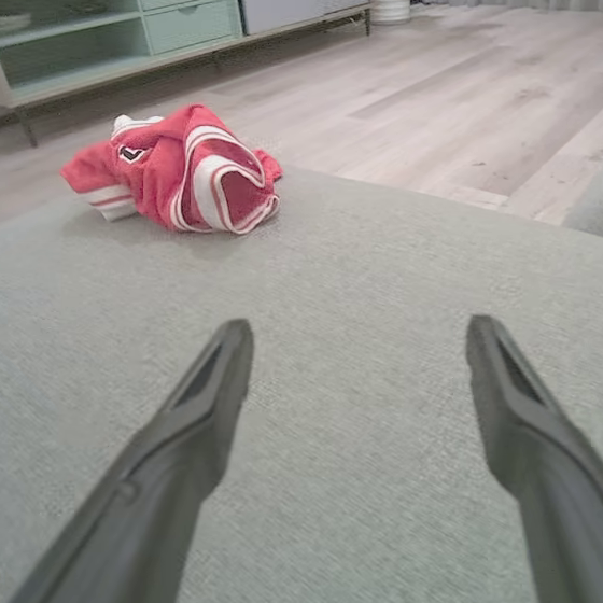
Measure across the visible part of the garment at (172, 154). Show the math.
True size ~ 9.2 cm
Endpoints: (169, 230), (174, 112)
Size in pixels = sqrt((174 - 169)**2 + (230 - 112)**2) = 118 px
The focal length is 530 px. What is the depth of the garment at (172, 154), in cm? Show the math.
Distance = focal length * true size / size in pixels = 530 * 9.2 / 118 = 41.3 cm
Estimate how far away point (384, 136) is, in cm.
164.4
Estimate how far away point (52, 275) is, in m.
0.38
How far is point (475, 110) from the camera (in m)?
1.77
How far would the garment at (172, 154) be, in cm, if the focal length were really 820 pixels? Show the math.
Distance = focal length * true size / size in pixels = 820 * 9.2 / 118 = 63.9 cm
